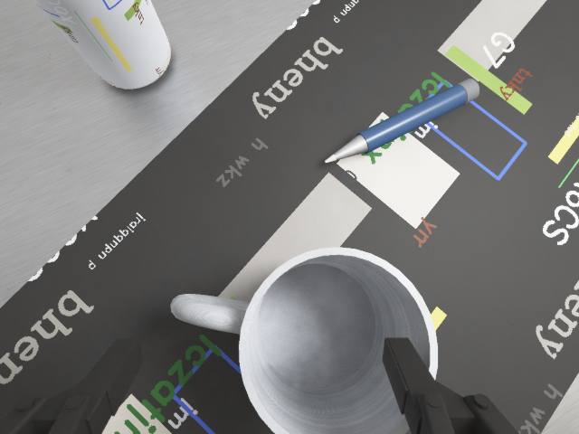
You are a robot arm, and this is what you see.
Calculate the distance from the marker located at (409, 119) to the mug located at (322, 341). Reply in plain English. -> Straight-line distance, the marker located at (409, 119) to the mug located at (322, 341): 5.8 in.
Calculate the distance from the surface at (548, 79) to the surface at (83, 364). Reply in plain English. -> Straight-line distance, the surface at (548, 79) to the surface at (83, 364): 14.2 in.
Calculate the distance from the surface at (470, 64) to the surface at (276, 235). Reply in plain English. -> Straight-line distance, the surface at (470, 64) to the surface at (276, 235): 7.4 in.
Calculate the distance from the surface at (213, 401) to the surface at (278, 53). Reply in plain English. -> Straight-line distance, the surface at (213, 401) to the surface at (278, 53): 9.0 in.
